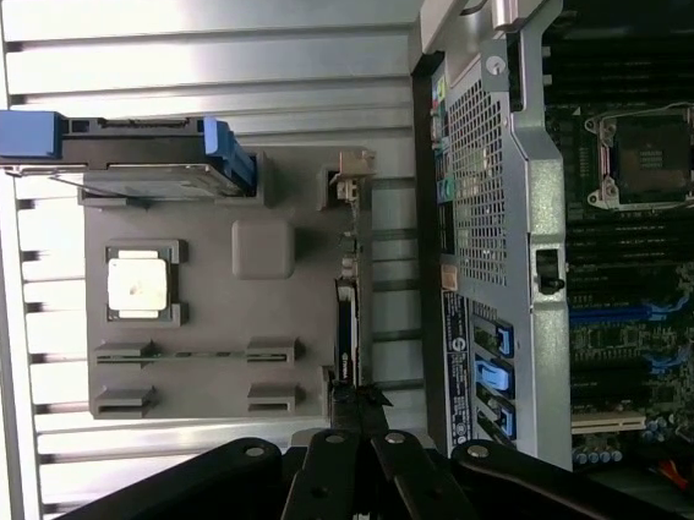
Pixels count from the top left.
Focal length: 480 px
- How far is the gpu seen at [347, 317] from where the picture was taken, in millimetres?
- 297 mm
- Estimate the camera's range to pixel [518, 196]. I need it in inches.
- 8.6 in
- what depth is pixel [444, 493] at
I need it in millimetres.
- 85 mm
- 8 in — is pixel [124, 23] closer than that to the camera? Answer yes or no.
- no
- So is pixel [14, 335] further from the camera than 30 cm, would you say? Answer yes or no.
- yes
